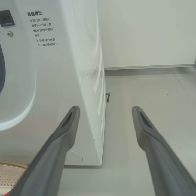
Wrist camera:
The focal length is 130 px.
Is it the case that point [133, 16] lies farther from the camera than point [193, 137]? Write 1 for yes and 0 for no.
1
I'd like the distance from the camera to point [165, 147]. [cm]
7.0 cm
Find the real distance, not the image one, between point [86, 52] and point [186, 135]. [cm]
50.3 cm
Range to point [33, 66] (cm)?
21.7 cm
Guess how far point [188, 8] is from the lens. [cm]
60.2 cm
How far from the camera would you say point [86, 52] is (cm)?
28.4 cm
How much distance separates the camera from point [186, 135] (cm)?
51.6 cm
